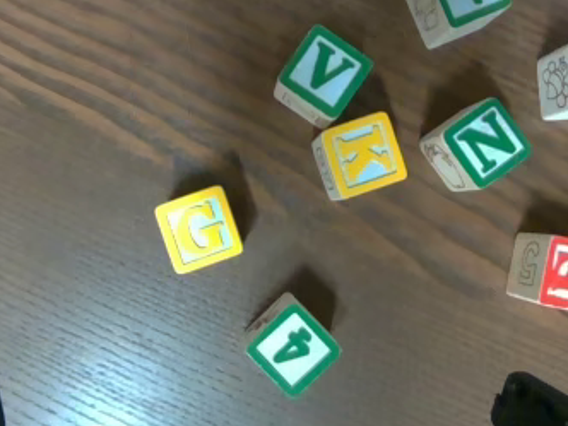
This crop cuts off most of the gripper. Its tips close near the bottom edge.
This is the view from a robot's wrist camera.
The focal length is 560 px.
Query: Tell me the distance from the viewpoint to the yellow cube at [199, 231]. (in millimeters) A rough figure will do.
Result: I'd say 232 millimeters.
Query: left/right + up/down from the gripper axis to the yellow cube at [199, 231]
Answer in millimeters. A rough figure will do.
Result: You'd move 18 millimeters to the left and 38 millimeters down.
